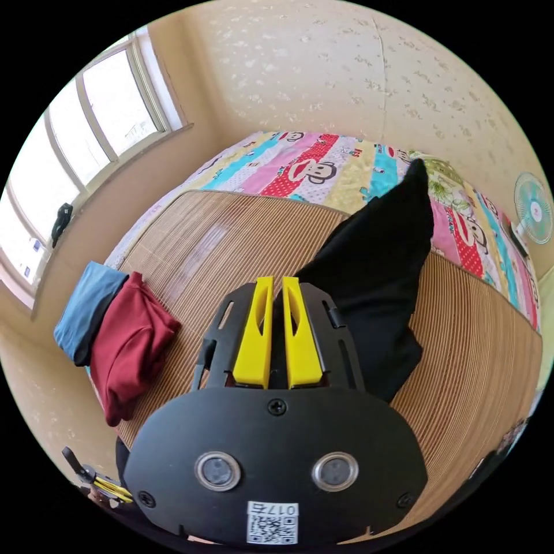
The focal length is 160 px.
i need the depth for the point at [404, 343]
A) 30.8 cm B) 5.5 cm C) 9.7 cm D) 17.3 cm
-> D)
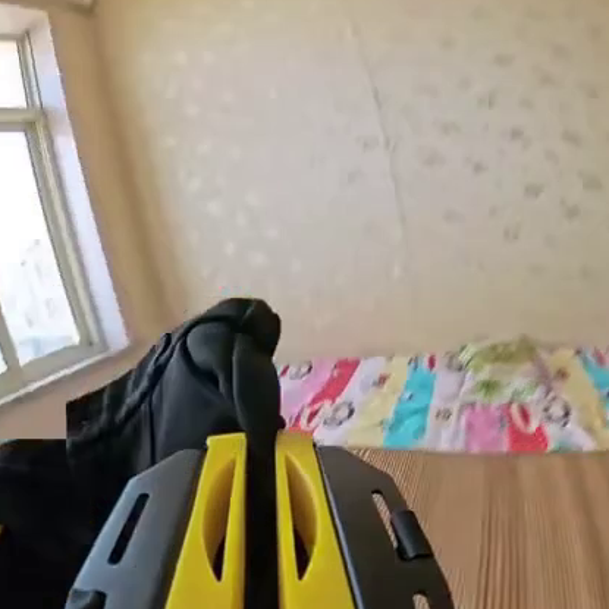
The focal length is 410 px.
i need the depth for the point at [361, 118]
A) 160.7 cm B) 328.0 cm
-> A)
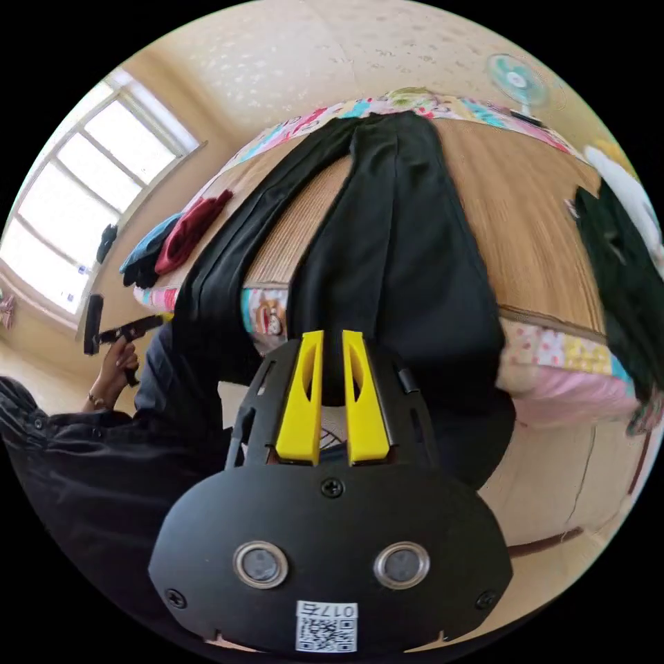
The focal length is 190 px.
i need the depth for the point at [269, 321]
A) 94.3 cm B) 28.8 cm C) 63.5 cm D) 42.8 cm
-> B)
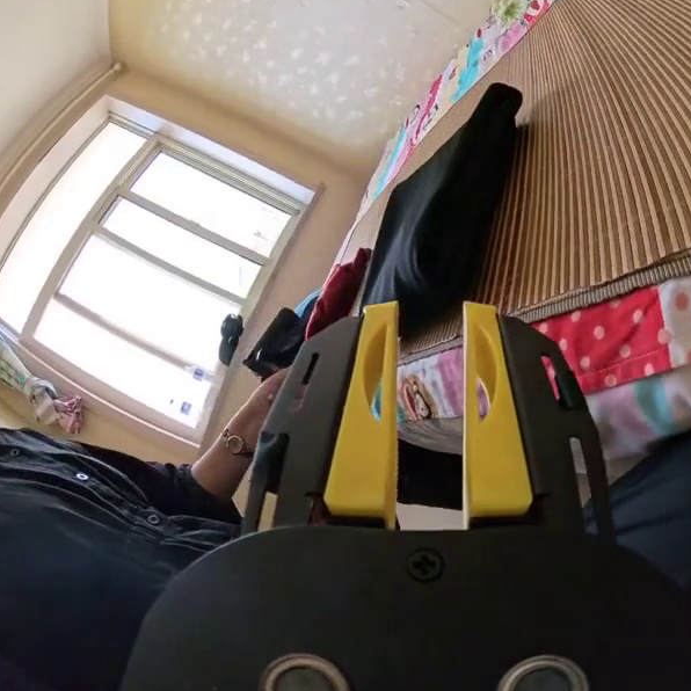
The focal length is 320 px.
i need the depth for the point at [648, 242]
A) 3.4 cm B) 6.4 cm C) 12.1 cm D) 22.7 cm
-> C)
